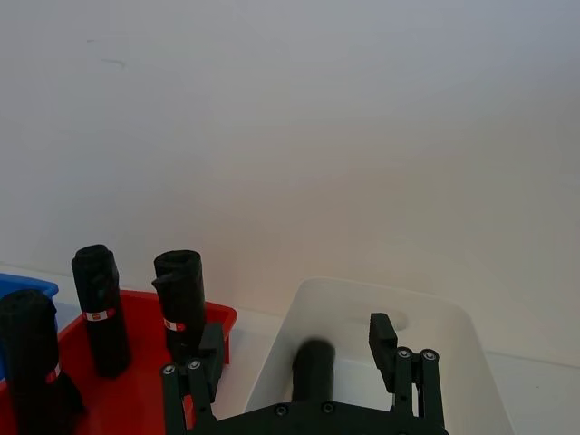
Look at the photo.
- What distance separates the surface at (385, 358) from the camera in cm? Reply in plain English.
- The depth is 13.9 cm.
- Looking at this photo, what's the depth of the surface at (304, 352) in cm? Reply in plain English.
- The depth is 42.5 cm.
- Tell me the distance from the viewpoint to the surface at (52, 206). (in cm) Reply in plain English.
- Approximately 56.0 cm.
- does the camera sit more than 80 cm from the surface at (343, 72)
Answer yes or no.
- no
